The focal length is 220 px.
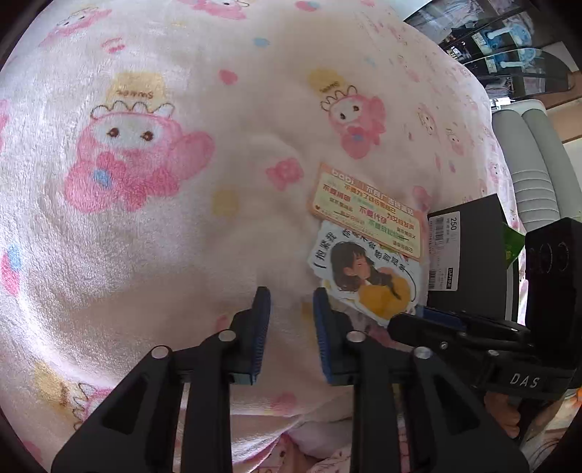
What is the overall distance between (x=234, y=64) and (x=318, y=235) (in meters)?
0.15

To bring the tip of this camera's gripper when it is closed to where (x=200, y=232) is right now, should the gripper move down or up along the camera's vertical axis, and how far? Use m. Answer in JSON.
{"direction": "up", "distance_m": 0.037}

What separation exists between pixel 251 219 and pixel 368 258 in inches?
3.39

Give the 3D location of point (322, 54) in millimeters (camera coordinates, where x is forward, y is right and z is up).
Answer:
(180, 37, 198)

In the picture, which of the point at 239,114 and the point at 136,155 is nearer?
the point at 136,155

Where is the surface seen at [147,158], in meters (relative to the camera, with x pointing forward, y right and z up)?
(0.098, -0.076, 0.043)

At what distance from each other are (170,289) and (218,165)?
7.4cm

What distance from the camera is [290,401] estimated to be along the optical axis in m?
0.12

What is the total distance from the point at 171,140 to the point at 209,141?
0.02 meters

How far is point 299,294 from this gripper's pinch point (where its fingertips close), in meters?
0.01

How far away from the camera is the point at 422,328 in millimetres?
109

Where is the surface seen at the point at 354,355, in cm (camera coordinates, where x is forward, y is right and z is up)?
(7.1, 2.4, -4.3)

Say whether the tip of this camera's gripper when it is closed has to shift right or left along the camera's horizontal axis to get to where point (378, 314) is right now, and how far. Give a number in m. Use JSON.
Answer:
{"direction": "right", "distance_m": 0.062}

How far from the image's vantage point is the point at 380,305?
5.56 inches

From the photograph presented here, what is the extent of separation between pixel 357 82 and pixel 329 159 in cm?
12.4

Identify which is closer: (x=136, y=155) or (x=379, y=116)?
(x=136, y=155)

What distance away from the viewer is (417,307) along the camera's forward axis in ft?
0.48

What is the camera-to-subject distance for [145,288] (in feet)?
0.30

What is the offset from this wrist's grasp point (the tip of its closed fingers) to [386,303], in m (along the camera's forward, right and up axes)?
(0.012, 0.069, -0.011)

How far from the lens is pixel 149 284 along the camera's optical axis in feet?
0.31

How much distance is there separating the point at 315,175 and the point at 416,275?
0.11 meters

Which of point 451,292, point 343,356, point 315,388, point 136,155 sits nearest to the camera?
point 343,356

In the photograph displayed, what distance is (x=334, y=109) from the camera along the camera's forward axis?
17.9 centimetres

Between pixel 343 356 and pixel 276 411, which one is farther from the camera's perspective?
pixel 276 411

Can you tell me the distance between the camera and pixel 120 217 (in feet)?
0.29

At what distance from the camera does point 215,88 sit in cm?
12.5

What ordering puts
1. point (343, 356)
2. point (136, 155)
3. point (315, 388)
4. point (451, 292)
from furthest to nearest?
point (451, 292), point (315, 388), point (136, 155), point (343, 356)
